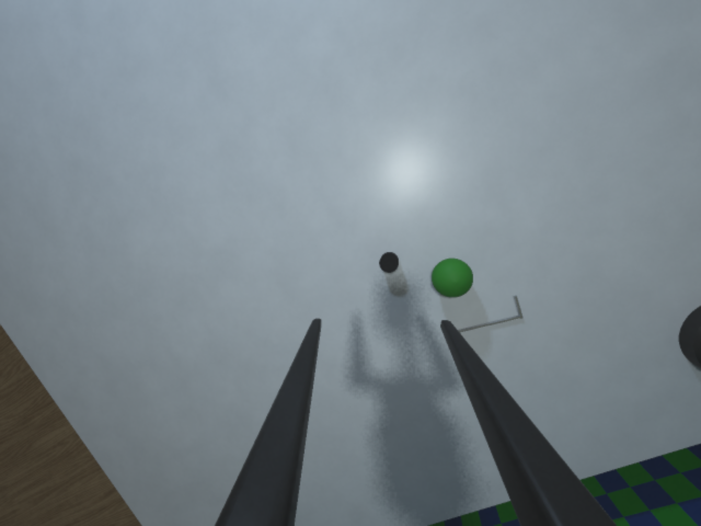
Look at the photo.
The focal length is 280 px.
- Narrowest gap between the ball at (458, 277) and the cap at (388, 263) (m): 0.041 metres
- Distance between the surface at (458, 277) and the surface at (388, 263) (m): 0.084 metres
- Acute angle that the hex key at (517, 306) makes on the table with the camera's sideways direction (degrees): 20 deg
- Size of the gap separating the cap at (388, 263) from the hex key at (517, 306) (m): 0.113 metres
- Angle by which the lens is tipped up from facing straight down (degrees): 15 deg
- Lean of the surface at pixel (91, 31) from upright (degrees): 90 deg
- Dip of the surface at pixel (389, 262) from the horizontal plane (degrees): 1 deg
